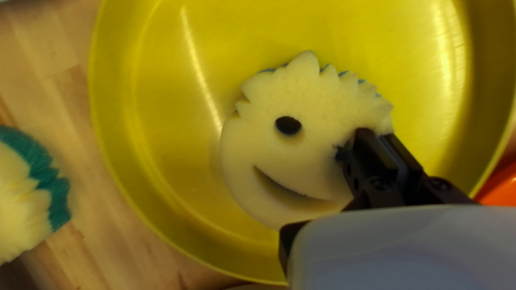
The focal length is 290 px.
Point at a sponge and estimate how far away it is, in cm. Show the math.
Pixel: (298, 155)
Edge pixels: (252, 216), (338, 72)
Size in the image = sqrt((338 - 252)**2 + (216 - 72)**2) = 168 px
True size ~ 10.1 cm
Distance = focal length * true size / size in the image = 290 * 10.1 / 168 = 17.4 cm
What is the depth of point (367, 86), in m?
0.149
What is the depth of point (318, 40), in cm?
17.7
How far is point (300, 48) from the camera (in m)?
0.180
